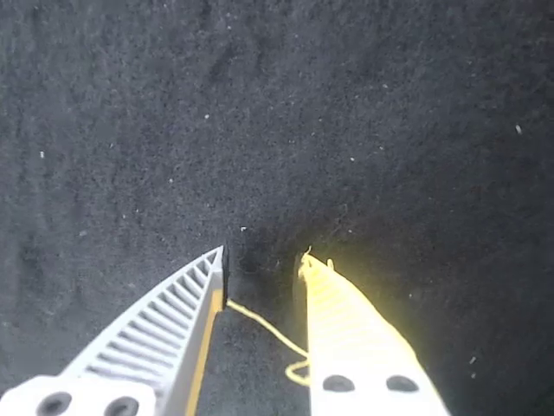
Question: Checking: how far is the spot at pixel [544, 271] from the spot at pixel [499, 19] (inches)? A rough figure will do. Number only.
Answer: 3

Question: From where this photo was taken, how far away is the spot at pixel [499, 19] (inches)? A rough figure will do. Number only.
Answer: 5

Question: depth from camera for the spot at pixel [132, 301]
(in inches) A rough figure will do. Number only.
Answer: 6

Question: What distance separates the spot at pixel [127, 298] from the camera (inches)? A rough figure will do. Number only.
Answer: 6

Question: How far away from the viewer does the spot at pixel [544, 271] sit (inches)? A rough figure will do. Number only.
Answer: 5

